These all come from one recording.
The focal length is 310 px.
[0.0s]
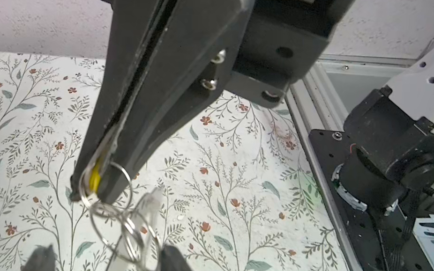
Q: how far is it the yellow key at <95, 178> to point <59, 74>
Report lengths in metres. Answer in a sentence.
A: Measured point to point, the yellow key at <95, 178> and point <59, 74> are 0.549 meters apart.
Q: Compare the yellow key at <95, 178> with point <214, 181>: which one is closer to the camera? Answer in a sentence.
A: Of the yellow key at <95, 178> and point <214, 181>, the one in front from the camera's view is the yellow key at <95, 178>.
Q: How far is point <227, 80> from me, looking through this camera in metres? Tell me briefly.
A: The depth at point <227, 80> is 0.153 meters.
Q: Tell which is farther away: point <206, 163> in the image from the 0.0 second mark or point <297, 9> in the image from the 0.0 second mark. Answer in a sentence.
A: Of point <206, 163> in the image from the 0.0 second mark and point <297, 9> in the image from the 0.0 second mark, the camera is farther from point <206, 163> in the image from the 0.0 second mark.
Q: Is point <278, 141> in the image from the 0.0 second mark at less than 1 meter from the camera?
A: Yes
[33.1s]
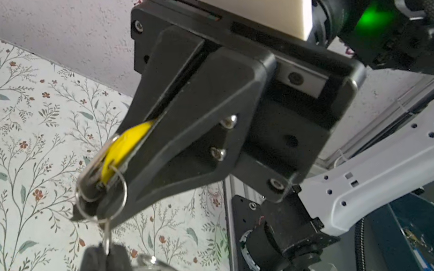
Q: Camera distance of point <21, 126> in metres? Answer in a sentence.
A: Relative to the camera, point <21, 126> sits at a depth of 0.487 meters.
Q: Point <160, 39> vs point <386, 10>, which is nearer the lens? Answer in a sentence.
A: Looking at point <160, 39> and point <386, 10>, the camera sits closer to point <160, 39>.
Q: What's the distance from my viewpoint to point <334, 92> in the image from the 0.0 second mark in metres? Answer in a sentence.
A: The distance between the lens and point <334, 92> in the image from the 0.0 second mark is 0.673 meters.
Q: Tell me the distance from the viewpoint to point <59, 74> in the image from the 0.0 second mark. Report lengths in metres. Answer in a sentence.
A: The estimated depth of point <59, 74> in the image from the 0.0 second mark from the camera is 0.567 meters.
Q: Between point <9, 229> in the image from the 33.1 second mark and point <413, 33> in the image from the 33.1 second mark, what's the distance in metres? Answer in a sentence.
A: Taking depth into account, point <9, 229> in the image from the 33.1 second mark and point <413, 33> in the image from the 33.1 second mark are 0.457 meters apart.
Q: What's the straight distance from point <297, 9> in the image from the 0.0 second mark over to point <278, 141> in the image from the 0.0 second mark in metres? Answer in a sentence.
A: The direct distance between point <297, 9> in the image from the 0.0 second mark and point <278, 141> in the image from the 0.0 second mark works out to 0.451 meters.
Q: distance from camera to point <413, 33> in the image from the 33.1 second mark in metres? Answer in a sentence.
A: The z-distance from the camera to point <413, 33> in the image from the 33.1 second mark is 0.223 meters.
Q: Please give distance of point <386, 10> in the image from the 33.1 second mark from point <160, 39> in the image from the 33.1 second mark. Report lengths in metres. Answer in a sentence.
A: Point <386, 10> in the image from the 33.1 second mark and point <160, 39> in the image from the 33.1 second mark are 0.146 meters apart.
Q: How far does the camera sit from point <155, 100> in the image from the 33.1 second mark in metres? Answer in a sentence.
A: The estimated depth of point <155, 100> in the image from the 33.1 second mark from the camera is 0.128 meters.
